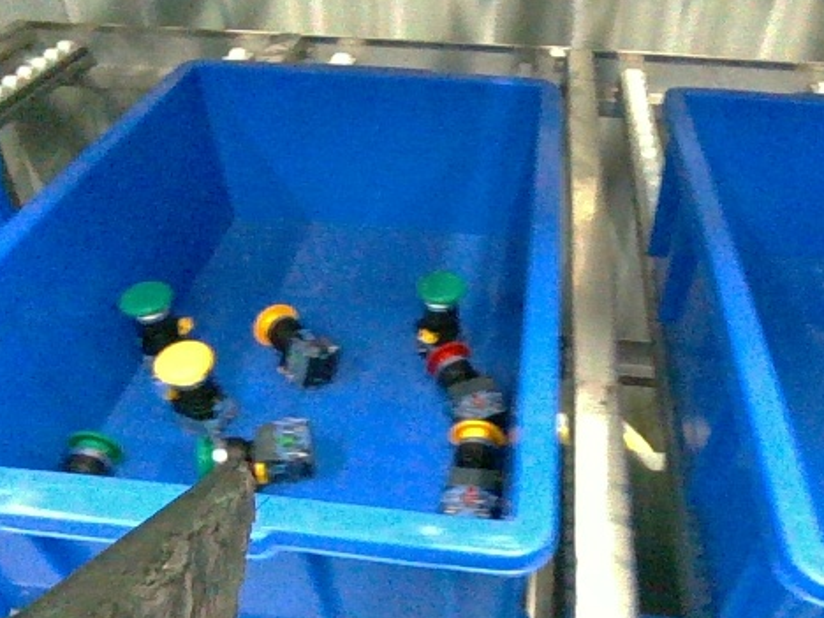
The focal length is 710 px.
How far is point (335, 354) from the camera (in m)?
0.570
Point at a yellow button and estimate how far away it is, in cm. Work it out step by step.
Location: (185, 363)
Edges: (154, 364), (213, 364)
Size in pixels = 213 - 154 = 59 px
Physical size ≈ 4.1 cm
Depth = focal length × physical size / size in pixels = 710 × 4.1 / 59 = 49.3 cm
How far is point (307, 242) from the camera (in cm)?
73.0
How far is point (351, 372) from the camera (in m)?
0.579
